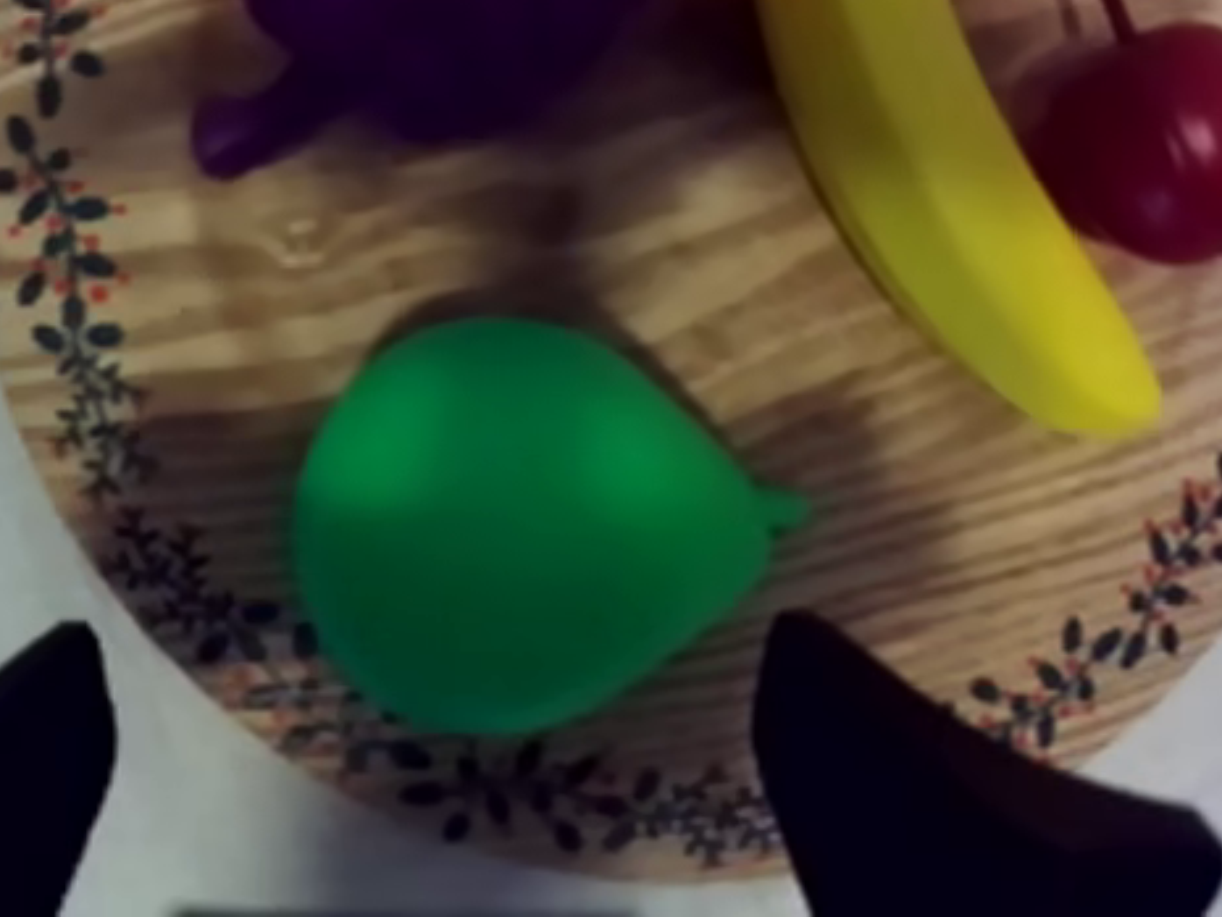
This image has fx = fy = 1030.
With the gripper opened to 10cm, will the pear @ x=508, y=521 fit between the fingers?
yep

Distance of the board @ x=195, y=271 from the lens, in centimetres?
18.2cm

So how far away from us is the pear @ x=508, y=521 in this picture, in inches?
5.5in

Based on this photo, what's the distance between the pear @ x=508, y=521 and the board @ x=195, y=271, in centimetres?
8.2cm

